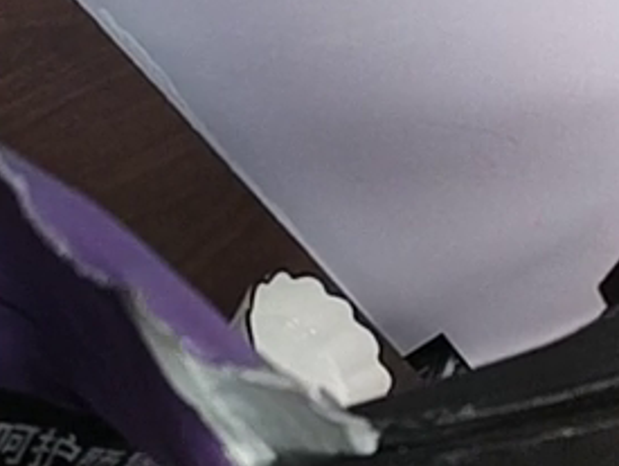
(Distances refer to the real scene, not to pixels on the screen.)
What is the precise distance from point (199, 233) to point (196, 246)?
16mm

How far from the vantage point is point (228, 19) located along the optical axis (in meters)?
0.676

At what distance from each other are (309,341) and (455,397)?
44.9cm

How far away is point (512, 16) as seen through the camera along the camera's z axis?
59.9 centimetres

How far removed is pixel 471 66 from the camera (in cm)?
62.6

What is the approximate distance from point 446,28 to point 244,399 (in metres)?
0.590

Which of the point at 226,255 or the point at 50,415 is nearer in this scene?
the point at 50,415

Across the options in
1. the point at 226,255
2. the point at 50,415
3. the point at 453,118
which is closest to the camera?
the point at 50,415

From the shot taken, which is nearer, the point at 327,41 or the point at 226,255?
the point at 226,255

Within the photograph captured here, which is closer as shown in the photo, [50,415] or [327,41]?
[50,415]

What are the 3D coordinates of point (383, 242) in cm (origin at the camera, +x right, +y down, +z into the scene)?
(7.0, 0.8, 71.5)

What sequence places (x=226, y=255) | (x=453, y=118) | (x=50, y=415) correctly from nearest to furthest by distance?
1. (x=50, y=415)
2. (x=226, y=255)
3. (x=453, y=118)

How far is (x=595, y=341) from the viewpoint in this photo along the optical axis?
0.087m

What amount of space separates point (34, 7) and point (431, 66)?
0.343m

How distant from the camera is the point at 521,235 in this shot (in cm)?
67.0

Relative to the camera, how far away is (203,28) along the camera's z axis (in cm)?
68.7

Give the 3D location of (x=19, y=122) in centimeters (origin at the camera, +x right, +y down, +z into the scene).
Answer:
(-20.5, -7.9, 50.7)

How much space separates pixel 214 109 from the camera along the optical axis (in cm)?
71.5

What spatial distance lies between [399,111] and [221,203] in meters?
0.178

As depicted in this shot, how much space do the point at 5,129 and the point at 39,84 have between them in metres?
0.067

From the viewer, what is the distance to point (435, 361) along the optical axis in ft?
2.348

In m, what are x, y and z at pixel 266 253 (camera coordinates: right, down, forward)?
(-0.035, 0.017, 0.628)

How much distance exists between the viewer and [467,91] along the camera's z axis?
0.636m
